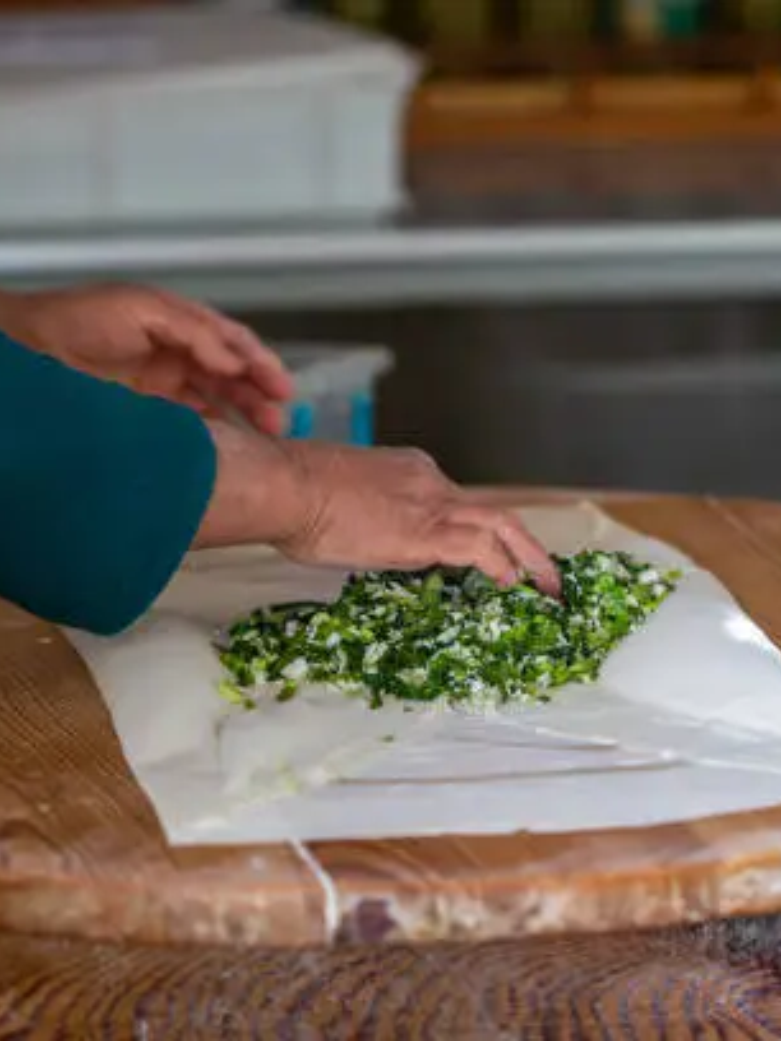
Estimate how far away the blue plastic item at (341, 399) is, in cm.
281.7
